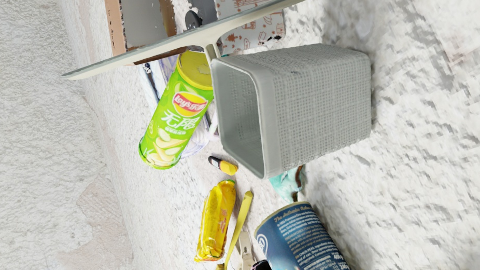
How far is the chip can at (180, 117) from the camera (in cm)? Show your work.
Edge pixels: (203, 53), (151, 167)
Physical size parallel to the image plane: about 18.6 cm
Apparent size = sqrt((203 - 151)^2 + (167 - 53)^2) = 125 px
Focal length: about 480 px
Distance from the camera = focal length * physical size / apparent size = 480 * 18.6 / 125 = 71.4 cm
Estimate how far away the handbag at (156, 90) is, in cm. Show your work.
Edge pixels: (160, 59), (201, 150)
Physical size parallel to the image plane: about 18.0 cm
Apparent size = sqrt((201 - 160)^2 + (150 - 59)^2) = 100 px
Distance from the camera = focal length * physical size / apparent size = 480 * 18.0 / 100 = 86.4 cm
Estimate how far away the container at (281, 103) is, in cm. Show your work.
Edge pixels: (217, 111), (371, 111)
Physical size parallel to the image plane: about 13.4 cm
Apparent size = 371 - 217 = 154 px
Distance from the camera = focal length * physical size / apparent size = 480 * 13.4 / 154 = 41.8 cm
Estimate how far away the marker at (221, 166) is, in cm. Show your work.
Edge pixels: (208, 158), (236, 172)
Physical size parallel to the image plane: about 5.3 cm
Apparent size = sqrt((236 - 208)^2 + (172 - 158)^2) = 31 px
Distance from the camera = focal length * physical size / apparent size = 480 * 5.3 / 31 = 82.1 cm
